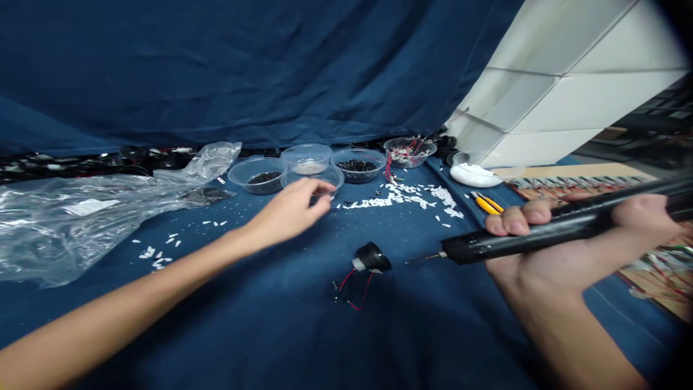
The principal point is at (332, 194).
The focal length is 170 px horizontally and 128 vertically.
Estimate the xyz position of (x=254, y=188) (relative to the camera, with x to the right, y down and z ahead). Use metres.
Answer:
(-0.194, -0.021, 0.423)

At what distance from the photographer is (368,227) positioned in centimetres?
34.2

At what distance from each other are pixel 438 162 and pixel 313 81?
43.0 centimetres

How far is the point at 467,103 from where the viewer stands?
467 millimetres

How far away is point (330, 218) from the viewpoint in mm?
361

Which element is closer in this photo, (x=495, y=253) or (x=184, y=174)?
(x=495, y=253)

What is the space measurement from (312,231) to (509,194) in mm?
468

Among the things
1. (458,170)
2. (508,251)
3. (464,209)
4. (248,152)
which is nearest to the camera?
(508,251)

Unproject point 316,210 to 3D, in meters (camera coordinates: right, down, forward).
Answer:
(-0.020, 0.026, 0.217)

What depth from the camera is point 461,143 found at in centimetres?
51.8

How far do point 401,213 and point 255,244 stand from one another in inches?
11.58

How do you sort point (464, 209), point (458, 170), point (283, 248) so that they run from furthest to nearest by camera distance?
point (458, 170)
point (464, 209)
point (283, 248)

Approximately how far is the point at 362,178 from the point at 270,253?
29.4 centimetres

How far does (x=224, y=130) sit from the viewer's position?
1.613 feet

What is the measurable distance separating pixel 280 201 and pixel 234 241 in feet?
0.245

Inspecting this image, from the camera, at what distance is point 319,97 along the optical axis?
42.7 cm

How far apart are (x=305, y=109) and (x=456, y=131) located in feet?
1.534

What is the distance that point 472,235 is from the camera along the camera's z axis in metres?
0.172

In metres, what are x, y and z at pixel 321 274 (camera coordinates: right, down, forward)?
(-0.019, 0.172, 0.276)

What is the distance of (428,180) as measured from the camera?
451 mm

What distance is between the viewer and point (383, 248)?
306mm

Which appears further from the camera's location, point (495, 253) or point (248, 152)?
point (248, 152)

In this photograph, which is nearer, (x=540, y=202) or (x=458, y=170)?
(x=540, y=202)
